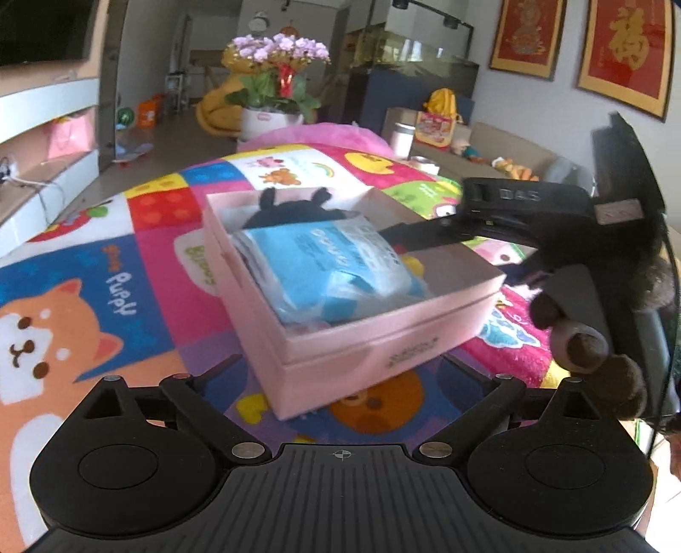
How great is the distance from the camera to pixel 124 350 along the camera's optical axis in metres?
0.19

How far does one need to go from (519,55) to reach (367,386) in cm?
267.7

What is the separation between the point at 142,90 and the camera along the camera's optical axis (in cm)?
291.2

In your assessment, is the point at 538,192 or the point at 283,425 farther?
the point at 283,425

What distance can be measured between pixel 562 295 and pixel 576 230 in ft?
0.14

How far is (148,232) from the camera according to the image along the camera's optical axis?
315 mm

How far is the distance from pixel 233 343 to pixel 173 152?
8.867 ft

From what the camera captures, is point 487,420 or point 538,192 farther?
point 538,192

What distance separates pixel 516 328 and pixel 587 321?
0.18 meters

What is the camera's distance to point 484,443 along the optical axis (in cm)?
6.0

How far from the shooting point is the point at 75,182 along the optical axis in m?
1.34

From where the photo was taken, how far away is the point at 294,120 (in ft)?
3.59

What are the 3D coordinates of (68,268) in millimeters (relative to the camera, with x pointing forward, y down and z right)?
(234, -13, -275)

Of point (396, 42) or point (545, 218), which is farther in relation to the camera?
point (396, 42)

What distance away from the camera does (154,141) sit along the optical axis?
2510mm

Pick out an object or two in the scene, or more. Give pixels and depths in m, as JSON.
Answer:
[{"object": "cartoon play mat", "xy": [107, 298], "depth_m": 0.223}, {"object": "pink box", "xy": [362, 340], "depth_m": 0.169}]

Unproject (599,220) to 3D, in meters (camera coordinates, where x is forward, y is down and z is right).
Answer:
(0.133, -0.034, 0.144)

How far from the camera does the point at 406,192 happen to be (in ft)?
1.86
